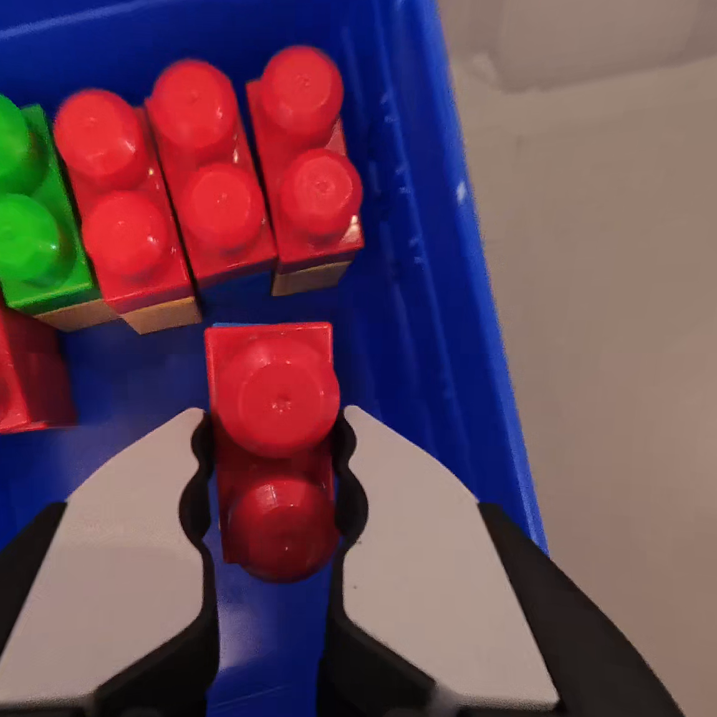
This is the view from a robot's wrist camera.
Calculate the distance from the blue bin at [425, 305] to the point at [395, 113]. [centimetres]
6.2 cm
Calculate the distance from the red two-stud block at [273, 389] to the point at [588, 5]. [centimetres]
28.1 cm
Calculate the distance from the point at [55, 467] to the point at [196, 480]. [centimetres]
16.7 cm
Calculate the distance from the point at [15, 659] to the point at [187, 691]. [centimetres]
2.4 cm
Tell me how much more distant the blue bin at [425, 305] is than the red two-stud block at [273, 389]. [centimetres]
7.8 cm
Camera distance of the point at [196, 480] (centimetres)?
9.2 cm
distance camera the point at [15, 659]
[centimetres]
5.3 cm
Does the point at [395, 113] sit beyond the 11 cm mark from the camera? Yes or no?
yes
